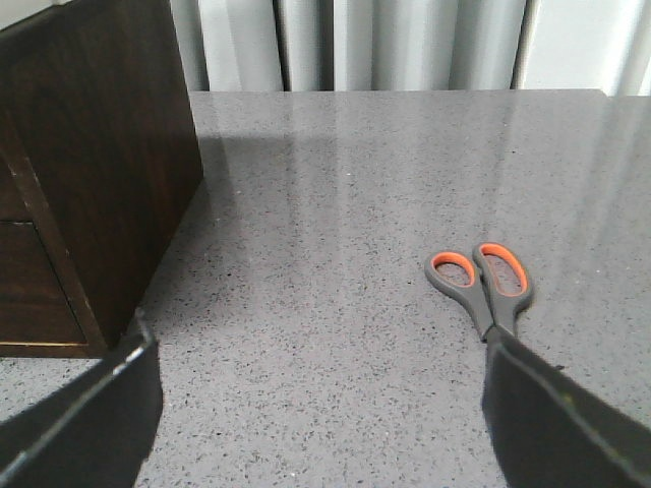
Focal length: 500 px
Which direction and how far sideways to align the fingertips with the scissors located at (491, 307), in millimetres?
Right 120 mm

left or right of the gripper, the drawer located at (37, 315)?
Left

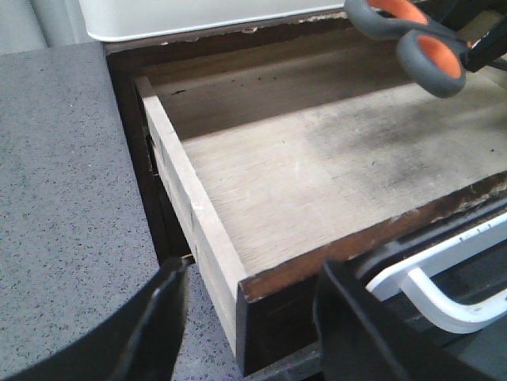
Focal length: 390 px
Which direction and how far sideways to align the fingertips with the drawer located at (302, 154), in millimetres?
Right 39 mm

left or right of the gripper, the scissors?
Right

